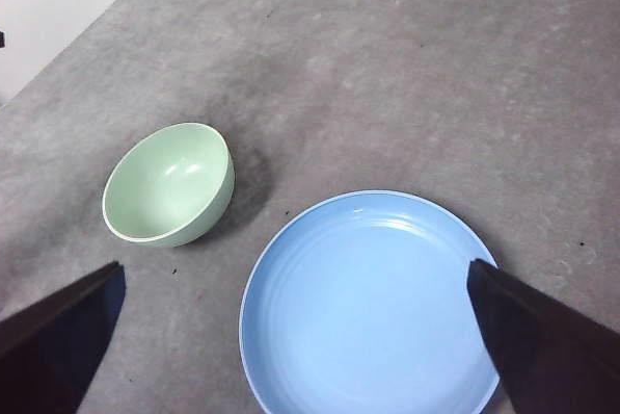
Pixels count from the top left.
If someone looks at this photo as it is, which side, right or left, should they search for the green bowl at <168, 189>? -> Left.
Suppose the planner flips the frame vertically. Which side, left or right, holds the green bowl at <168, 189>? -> Left.
